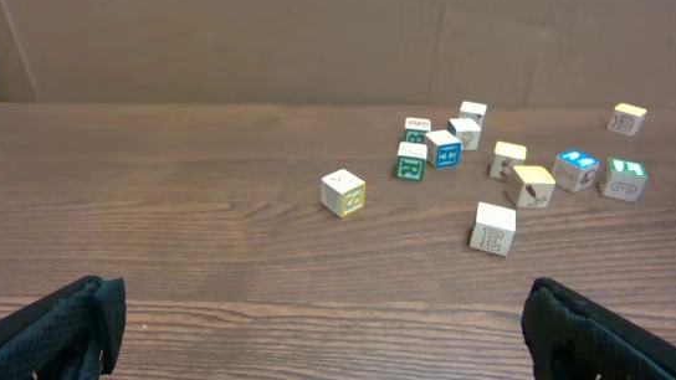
Question: To bring the cream cube located at (x=510, y=152) into the middle of the view after focusing on the white printed cube located at (x=341, y=185), should I tell the operator to pan left or right?
Answer: right

Question: Between the white printed cube located at (x=341, y=185) and the butterfly cube located at (x=575, y=164), which would max() with key set to pixel x return, the butterfly cube located at (x=575, y=164) or the white printed cube located at (x=341, y=185)?
Answer: the butterfly cube

Question: Suppose I mirror this picture across its vertical axis. Would the cream cube located at (x=510, y=152) then appear on the left or right?
Answer: left

